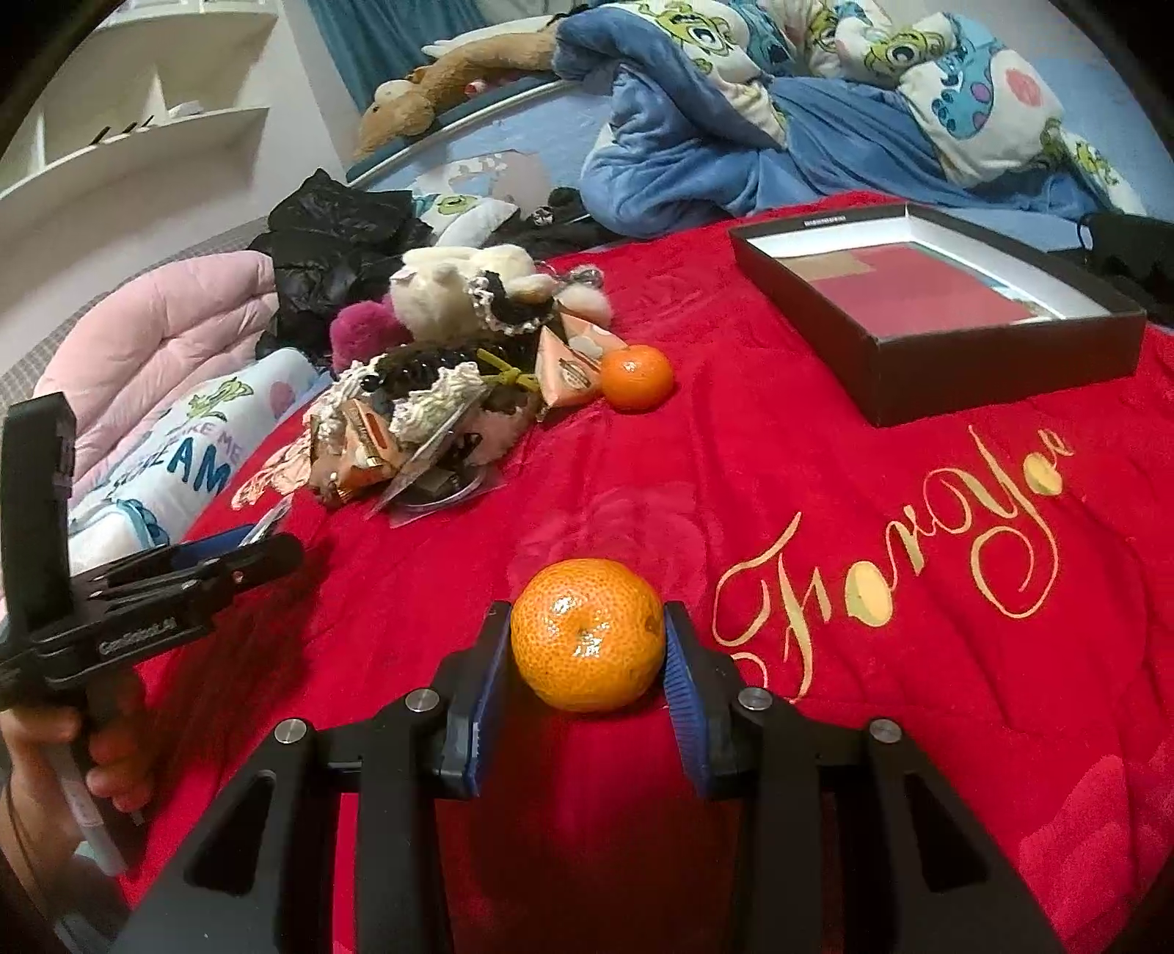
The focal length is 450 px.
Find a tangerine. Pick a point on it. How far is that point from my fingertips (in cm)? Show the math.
Where the fingertips would meet: at (588, 621), depth ≈ 12.9 cm
Tangerine: at (585, 624), depth ≈ 10.0 cm
Ahead = object depth - fingertip depth = 10.0 - 12.9 = -2.9 cm
Right of the fingertips ≈ -0.1 cm
Down from the fingertips ≈ -0.8 cm
Straight-line distance = √(ahead² + right² + down²) = √((-2.9)² + (-0.1)² + (-0.8)²) = 3.0 cm
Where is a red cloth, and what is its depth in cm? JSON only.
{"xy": [768, 461], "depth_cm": 16.4}
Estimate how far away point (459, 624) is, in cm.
15.3
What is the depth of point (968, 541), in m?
0.10
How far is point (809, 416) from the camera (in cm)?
17.6
